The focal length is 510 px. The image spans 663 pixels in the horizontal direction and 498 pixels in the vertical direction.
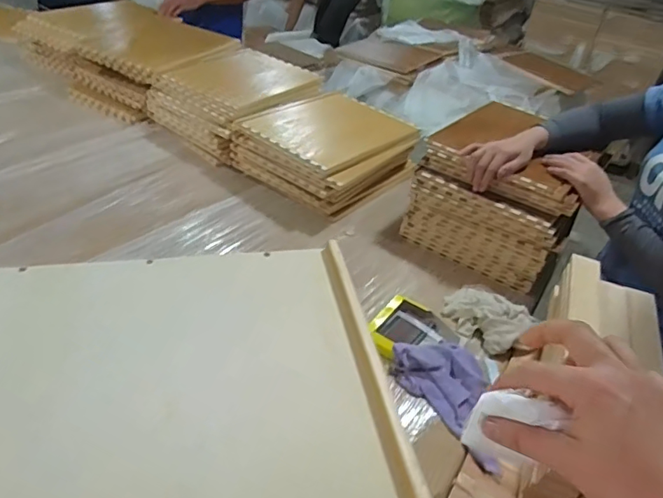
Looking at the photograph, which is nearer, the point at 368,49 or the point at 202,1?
the point at 202,1

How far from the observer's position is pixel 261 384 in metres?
0.42

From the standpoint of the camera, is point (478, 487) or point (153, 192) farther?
point (153, 192)

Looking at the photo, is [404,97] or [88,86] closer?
[88,86]

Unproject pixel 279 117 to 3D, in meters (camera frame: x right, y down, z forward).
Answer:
(-0.121, -0.303, 1.164)

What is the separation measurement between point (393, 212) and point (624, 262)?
0.45 metres

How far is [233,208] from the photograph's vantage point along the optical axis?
41.74 inches

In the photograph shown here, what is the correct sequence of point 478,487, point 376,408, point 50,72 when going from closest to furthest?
point 376,408
point 478,487
point 50,72

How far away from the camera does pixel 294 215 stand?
1070 mm

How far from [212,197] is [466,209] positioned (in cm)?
52.8

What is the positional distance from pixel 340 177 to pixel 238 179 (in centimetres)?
28.5

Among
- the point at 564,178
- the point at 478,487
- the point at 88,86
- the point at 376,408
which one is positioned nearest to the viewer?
the point at 376,408

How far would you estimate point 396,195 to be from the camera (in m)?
1.15

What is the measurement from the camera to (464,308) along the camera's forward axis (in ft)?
2.81

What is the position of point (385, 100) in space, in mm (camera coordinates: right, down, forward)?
(198, -538, 1839)

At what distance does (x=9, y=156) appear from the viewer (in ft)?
3.68

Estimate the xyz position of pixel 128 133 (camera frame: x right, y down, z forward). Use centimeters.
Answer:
(-51.0, -29.0, 126.7)

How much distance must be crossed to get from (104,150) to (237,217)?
417 millimetres

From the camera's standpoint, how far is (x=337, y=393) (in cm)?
41.5

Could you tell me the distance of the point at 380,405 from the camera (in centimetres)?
40.0

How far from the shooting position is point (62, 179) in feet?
3.52

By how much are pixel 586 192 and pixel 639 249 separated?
0.13m

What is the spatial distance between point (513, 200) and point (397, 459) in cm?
67.1
